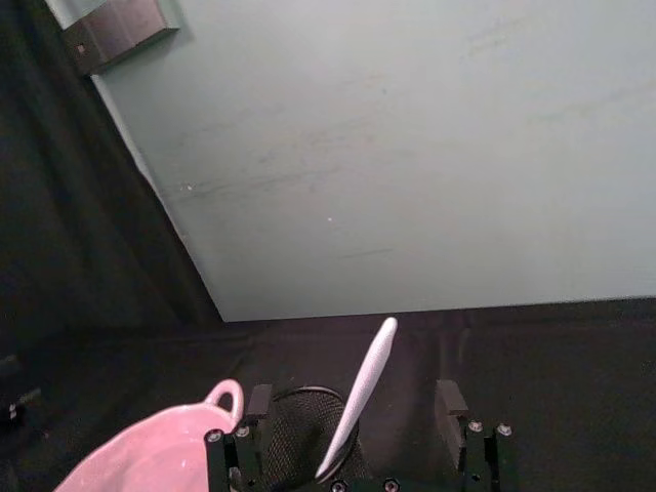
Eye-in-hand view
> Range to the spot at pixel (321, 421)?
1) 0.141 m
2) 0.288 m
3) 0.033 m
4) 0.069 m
2
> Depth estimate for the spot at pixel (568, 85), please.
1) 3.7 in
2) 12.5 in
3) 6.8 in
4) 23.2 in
4
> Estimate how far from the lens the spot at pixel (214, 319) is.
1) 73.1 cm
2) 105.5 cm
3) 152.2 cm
2
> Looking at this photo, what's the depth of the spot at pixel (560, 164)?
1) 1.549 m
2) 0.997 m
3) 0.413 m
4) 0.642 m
4
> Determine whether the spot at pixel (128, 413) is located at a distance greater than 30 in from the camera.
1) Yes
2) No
2
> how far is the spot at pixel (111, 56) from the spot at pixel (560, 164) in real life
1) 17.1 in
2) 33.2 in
2
